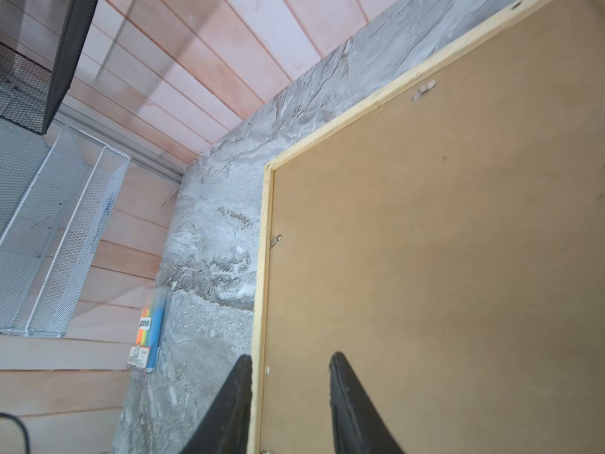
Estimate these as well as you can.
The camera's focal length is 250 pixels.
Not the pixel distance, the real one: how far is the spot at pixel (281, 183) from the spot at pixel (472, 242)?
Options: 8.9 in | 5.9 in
8.9 in
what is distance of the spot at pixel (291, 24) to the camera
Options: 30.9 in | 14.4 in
14.4 in
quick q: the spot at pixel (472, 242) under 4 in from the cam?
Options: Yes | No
No
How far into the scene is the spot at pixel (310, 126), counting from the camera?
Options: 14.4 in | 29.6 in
14.4 in
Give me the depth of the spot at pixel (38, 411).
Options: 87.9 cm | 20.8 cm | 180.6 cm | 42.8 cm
42.8 cm
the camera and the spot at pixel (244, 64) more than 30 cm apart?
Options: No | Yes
Yes
